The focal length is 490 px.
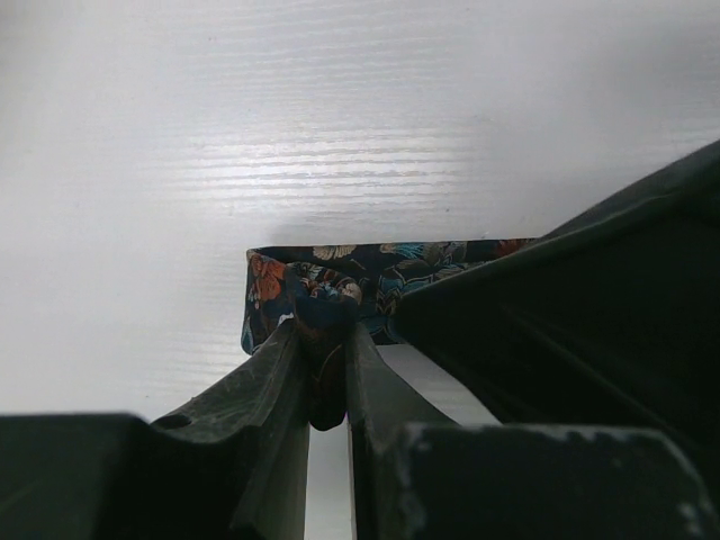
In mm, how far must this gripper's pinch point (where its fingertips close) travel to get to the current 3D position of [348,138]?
97

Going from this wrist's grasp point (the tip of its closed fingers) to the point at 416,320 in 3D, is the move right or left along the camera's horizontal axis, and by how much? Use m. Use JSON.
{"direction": "right", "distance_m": 0.025}

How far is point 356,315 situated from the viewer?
13.5cm

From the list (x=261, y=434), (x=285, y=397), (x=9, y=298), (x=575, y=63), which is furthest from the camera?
(x=9, y=298)

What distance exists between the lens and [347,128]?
0.211 meters

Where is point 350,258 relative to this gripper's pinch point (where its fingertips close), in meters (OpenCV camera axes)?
(0.005, -0.023, 0.061)

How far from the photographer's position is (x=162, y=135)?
215 millimetres

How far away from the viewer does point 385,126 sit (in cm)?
21.0

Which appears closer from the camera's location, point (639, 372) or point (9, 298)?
point (639, 372)

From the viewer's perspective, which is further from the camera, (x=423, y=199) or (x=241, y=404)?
(x=423, y=199)

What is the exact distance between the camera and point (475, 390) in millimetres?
121

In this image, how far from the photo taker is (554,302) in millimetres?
106

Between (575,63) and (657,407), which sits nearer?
(657,407)

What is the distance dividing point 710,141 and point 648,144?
24 mm

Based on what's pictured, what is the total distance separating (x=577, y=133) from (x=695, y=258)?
134mm

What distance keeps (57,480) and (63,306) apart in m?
0.229

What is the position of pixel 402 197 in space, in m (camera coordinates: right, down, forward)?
(0.018, -0.031, 0.212)

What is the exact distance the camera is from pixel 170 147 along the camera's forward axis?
0.708 feet

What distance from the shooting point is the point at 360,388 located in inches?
3.58

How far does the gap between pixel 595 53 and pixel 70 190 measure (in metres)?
0.237

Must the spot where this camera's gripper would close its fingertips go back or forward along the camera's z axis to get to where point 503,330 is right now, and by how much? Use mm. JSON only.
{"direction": "back", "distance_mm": 34}

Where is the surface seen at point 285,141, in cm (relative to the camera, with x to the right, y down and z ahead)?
(-3.3, -5.6, 21.3)

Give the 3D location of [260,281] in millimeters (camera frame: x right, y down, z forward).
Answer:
(-34, 4, 166)

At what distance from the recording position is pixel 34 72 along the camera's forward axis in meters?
0.216

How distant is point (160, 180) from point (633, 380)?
0.198 metres

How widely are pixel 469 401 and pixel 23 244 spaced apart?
8.62 inches

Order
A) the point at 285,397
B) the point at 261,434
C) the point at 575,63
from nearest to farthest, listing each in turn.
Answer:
the point at 261,434
the point at 285,397
the point at 575,63
